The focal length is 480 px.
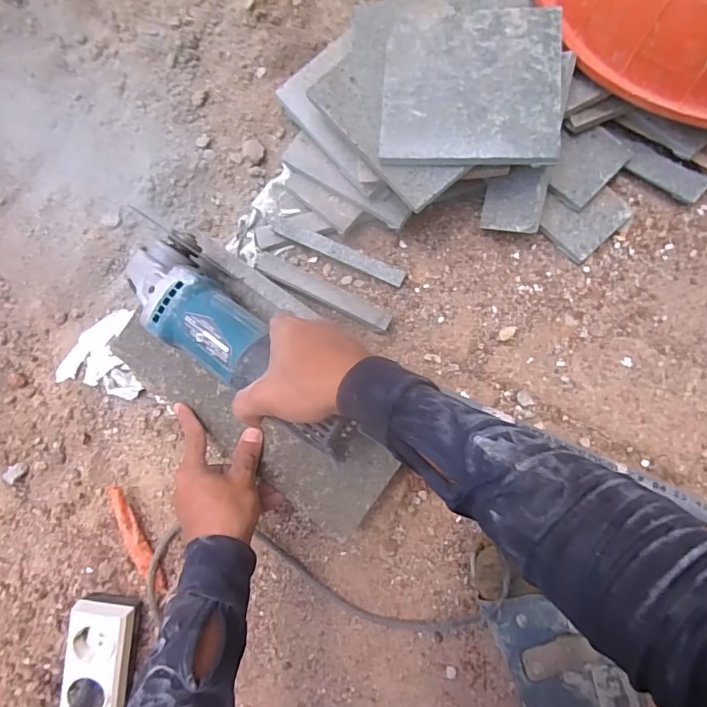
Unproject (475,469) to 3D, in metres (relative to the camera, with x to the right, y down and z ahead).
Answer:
(0.065, 0.061, 0.256)

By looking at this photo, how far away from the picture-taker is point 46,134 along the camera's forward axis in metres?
0.55

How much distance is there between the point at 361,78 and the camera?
444mm

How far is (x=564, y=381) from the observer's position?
0.47m

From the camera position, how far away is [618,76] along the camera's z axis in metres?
0.42

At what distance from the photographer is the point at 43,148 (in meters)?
0.55

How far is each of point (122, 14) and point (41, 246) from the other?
278 millimetres

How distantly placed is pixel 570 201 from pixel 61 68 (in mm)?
592

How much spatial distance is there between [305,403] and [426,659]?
1.048 ft

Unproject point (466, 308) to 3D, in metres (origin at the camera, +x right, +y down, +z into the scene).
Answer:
(0.116, -0.046, 0.493)

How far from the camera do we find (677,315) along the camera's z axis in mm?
461

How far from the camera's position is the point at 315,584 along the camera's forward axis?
49.2cm

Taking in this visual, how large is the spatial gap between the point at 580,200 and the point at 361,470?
0.33m

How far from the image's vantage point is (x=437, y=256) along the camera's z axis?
51.0 centimetres

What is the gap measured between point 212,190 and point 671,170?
17.90 inches

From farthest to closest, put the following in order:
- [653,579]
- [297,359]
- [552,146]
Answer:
[552,146], [297,359], [653,579]

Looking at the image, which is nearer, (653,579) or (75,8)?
(653,579)

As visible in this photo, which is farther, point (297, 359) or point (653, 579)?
point (297, 359)

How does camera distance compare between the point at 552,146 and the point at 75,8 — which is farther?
the point at 75,8

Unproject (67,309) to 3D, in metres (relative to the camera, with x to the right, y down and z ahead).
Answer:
(-0.319, -0.050, 0.539)

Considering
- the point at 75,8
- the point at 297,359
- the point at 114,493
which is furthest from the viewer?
the point at 75,8

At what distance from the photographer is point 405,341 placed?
504mm

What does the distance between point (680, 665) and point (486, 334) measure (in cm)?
32.3
